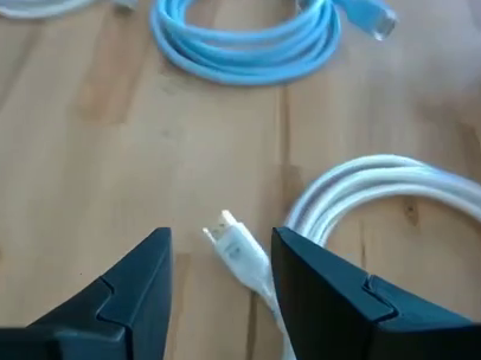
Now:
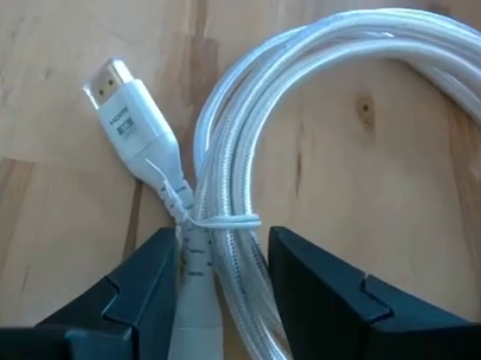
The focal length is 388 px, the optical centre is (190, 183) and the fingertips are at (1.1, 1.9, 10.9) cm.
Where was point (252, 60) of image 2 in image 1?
[325, 183]
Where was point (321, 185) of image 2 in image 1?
[380, 267]
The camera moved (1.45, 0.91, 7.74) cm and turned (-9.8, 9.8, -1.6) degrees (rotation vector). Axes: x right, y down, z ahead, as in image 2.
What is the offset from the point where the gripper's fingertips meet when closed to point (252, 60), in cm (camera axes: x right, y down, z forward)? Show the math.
Match in image 1: (325, 183)
Lens distortion: small
Corrected for the turn = (325, 183) rotated by (9.8, -9.8, 1.6) degrees = (256, 120)
Parallax in y = 120 - 60 = 60 px
Pixels from centre = 120 - 183 = -63 px
Depth = (focal length × move down - pixels from centre × move ahead) / parallax = (388 × 0.91 - (-63) × 7.74) / 60 = (353.08 - (-487.62)) / 60 = 840.7 / 60 = 14.0 cm
Right of the camera = (x - centre x) × depth / focal length = (252 - 190) × 14.0 / 388 = 2.2 cm
Down from the camera = (y - centre y) × depth / focal length = (60 - 183) × 14.0 / 388 = -4.4 cm
From the fingertips = (right, down, depth) - fingertips = (2.2, -4.4, 14.0) - (1.1, 1.9, 10.9) = (1.1, -6.3, 3.1) cm
Between the fingers? no
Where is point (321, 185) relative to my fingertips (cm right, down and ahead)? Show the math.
Match in image 1: (380, 267)
Lens distortion: small
Corrected for the turn = (380, 267) rotated by (9.8, -9.8, 1.6) degrees = (299, 200)
Parallax in x = 299 - 321 = -22 px
Pixels from centre = 299 - 190 = 109 px
Depth = (focal length × move right - pixels from centre × move ahead) / parallax = (388 × 1.45 - 109 × 7.74) / (-22) = (562.6 - 843.66) / (-22) = -281.06 / (-22) = 12.8 cm
Right of the camera = (x - centre x) × depth / focal length = (321 - 190) × 12.8 / 388 = 4.3 cm
Down from the camera = (y - centre y) × depth / focal length = (185 - 183) × 12.8 / 388 = 0.1 cm
From the fingertips = (right, down, depth) - fingertips = (4.3, 0.1, 12.8) - (1.1, 1.9, 10.9) = (3.2, -1.8, 1.9) cm
Between the fingers? no
